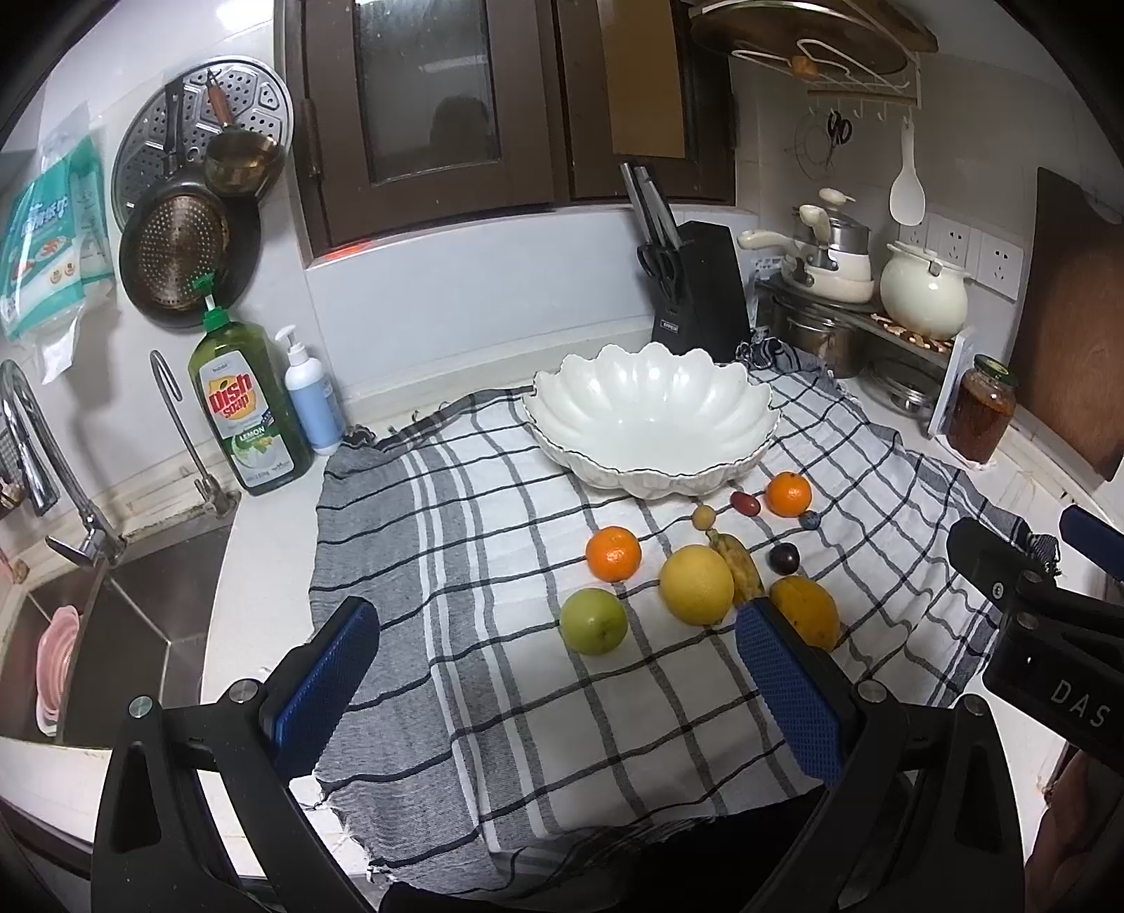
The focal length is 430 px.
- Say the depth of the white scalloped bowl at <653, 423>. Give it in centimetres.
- about 53.7 cm
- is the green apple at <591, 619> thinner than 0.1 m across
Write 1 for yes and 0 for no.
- 1
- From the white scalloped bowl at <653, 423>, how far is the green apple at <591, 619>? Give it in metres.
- about 0.320 m
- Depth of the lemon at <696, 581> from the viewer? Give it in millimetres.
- about 289 mm
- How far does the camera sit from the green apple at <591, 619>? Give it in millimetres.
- about 281 mm
